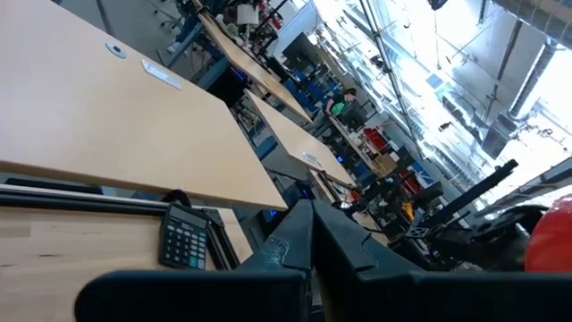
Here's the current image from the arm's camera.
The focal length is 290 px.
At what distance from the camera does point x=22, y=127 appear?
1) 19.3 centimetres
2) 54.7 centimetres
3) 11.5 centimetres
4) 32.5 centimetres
2
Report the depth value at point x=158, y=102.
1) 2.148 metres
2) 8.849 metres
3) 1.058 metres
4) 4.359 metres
3
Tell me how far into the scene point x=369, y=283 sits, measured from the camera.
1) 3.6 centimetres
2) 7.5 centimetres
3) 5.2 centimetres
3
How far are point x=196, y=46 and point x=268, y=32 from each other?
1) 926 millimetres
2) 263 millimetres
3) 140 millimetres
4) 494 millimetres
1
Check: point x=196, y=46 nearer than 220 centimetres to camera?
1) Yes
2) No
2
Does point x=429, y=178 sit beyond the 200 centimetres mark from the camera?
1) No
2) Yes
2
